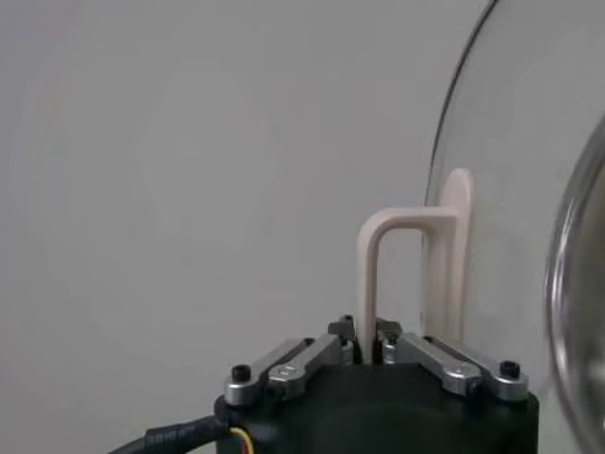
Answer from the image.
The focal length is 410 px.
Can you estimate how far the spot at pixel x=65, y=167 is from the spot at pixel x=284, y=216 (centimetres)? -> 29.4 centimetres
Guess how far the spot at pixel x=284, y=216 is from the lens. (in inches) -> 22.2 inches
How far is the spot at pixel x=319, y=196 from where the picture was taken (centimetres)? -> 55.2 centimetres
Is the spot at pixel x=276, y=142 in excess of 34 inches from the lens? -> no
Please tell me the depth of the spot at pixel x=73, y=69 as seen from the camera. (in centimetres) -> 53.0 centimetres
